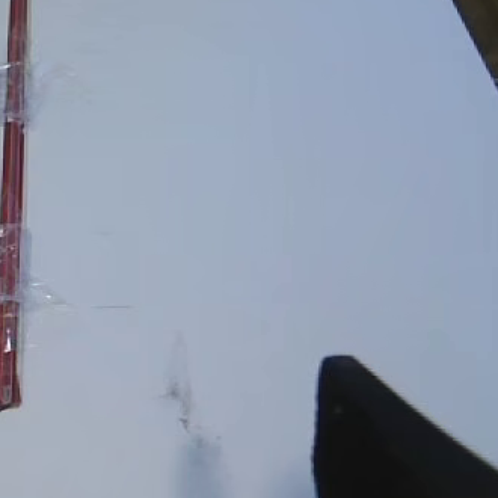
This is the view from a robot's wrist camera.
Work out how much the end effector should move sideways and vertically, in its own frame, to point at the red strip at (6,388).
left: 0.05 m, down: 0.10 m

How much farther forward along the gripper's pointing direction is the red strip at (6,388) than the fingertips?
0.15 m

